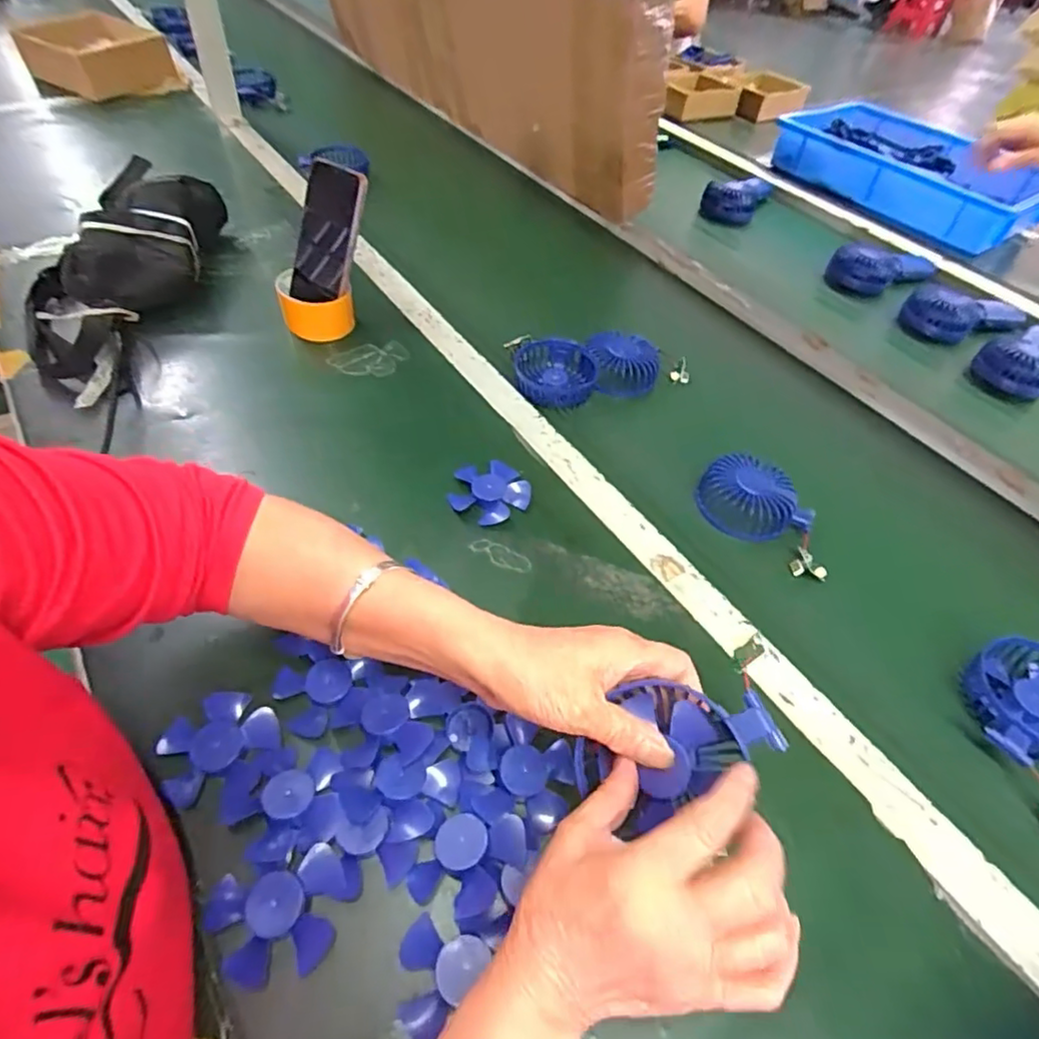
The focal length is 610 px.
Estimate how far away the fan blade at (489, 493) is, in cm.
55.3
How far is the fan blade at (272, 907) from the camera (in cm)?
34.3
